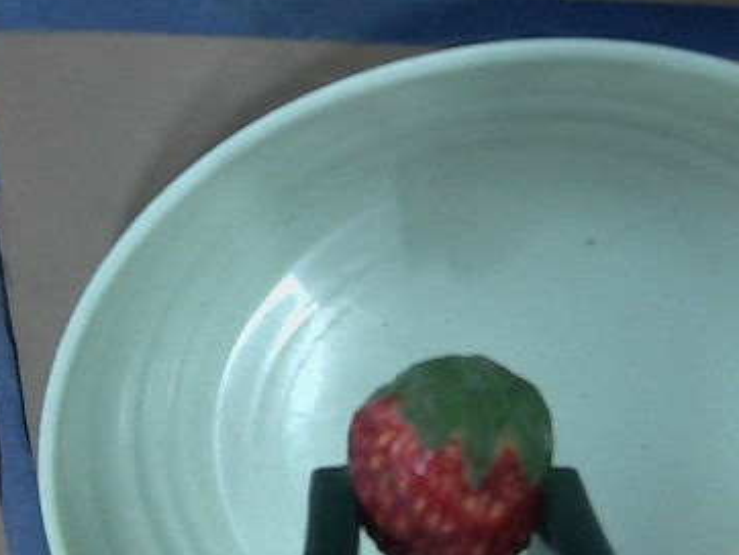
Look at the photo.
Question: Is pixel column 290, row 123 at less than 8 centimeters from the camera? Reply YES or NO.
Answer: NO

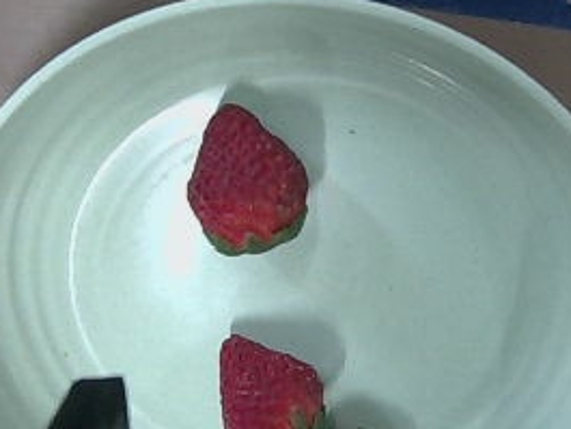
Question: Is pixel column 307, row 182 at less than 10 centimeters from the camera? Reply YES or NO.
Answer: NO

